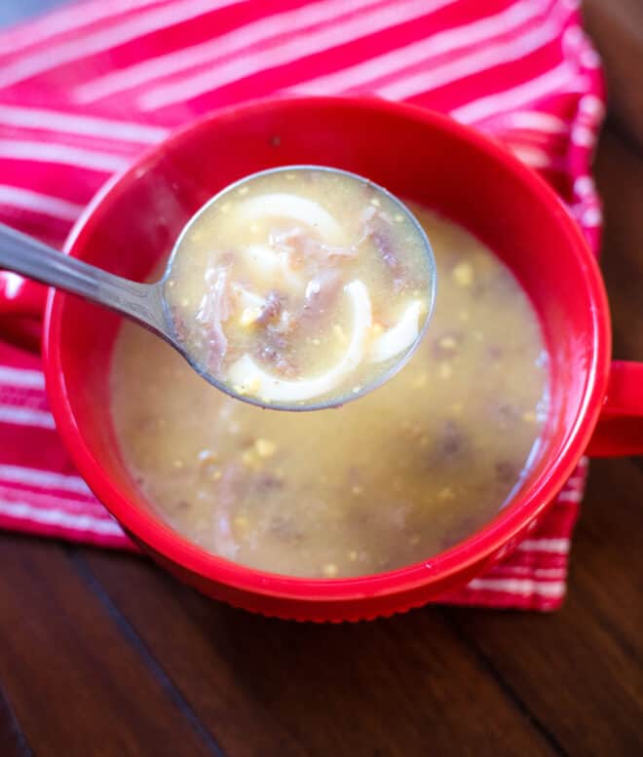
Report the depth value at the sliced hard boiled egg located at column 318, row 384.
11.3 inches
distance from camera to the piece of meat located at column 215, row 315?
11.5 inches
How far back from the lens is the gravy in bowl located at column 348, row 450?
12.2 inches
The spot at column 462, row 238 — depth?
13.2 inches
